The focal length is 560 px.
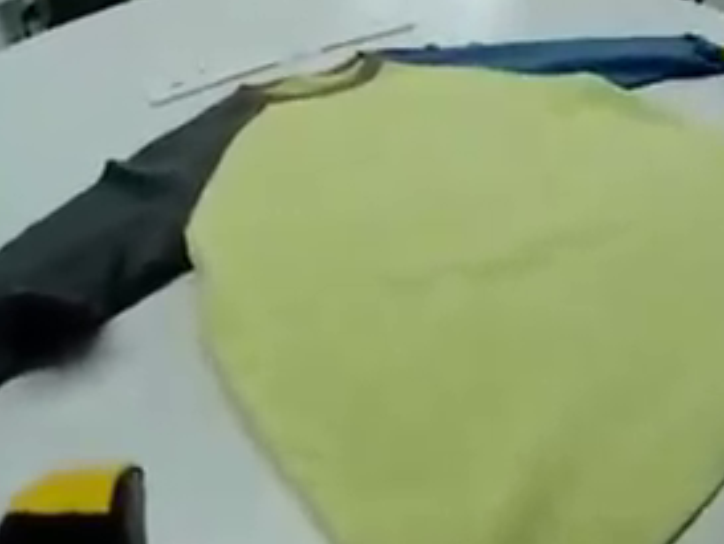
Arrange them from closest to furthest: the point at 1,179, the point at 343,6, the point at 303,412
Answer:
the point at 303,412 < the point at 1,179 < the point at 343,6

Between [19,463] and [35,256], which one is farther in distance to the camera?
[35,256]

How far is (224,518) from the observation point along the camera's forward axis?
184 millimetres

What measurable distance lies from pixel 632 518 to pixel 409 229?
183 millimetres

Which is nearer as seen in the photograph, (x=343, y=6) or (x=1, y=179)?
(x=1, y=179)

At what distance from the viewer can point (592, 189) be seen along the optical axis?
307 millimetres

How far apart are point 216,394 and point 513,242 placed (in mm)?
162

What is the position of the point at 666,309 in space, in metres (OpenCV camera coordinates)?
(0.139, 0.019, 0.230)

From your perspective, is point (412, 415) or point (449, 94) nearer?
point (412, 415)

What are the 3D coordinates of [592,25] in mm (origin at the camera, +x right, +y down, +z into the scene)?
(263, -288, 566)

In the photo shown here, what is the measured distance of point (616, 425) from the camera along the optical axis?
19.1 cm

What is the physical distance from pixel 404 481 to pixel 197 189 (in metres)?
0.237

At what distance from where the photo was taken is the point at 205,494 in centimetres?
19.3

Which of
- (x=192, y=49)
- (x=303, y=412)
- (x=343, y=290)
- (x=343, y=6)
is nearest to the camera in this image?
(x=303, y=412)

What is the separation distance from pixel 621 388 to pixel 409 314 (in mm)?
98

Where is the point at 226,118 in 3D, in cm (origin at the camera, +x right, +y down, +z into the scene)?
(-11.0, -12.0, 42.4)

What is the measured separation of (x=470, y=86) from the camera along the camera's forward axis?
426 mm

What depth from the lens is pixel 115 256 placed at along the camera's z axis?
0.298 m

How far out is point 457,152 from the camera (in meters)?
0.351

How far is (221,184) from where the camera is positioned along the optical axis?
0.351m

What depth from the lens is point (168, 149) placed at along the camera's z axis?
1.299 ft
